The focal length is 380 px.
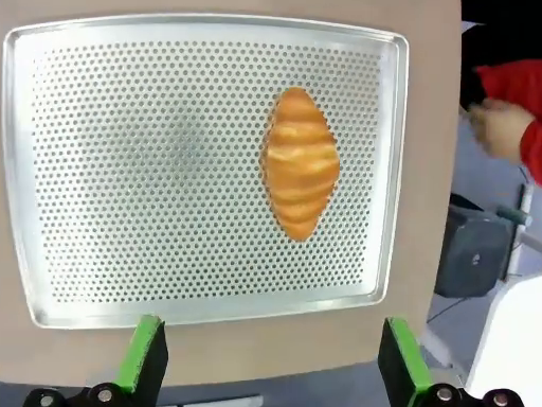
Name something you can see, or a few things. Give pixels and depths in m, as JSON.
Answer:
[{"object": "perforated silver tray", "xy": [92, 167], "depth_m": 0.338}]

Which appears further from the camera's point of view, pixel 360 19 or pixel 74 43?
pixel 360 19

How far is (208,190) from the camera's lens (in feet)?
1.211

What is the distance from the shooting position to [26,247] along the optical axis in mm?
338

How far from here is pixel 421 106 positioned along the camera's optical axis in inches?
15.69

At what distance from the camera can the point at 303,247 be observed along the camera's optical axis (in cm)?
40.7

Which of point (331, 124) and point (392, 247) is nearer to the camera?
point (331, 124)

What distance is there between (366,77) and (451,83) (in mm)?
113

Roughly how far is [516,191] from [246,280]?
1.710m

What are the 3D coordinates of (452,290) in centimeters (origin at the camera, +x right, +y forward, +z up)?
(56.7, 108.6, -26.9)

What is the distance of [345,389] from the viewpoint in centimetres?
165.3

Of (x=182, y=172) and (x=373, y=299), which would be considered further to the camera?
(x=373, y=299)

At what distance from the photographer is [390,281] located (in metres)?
0.446

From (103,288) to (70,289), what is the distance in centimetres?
3.8

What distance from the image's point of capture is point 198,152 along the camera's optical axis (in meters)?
0.358

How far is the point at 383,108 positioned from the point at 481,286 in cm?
100.2

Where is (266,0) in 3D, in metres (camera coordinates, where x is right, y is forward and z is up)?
(-0.005, 0.336, 0.196)

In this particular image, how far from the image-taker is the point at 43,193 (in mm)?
331
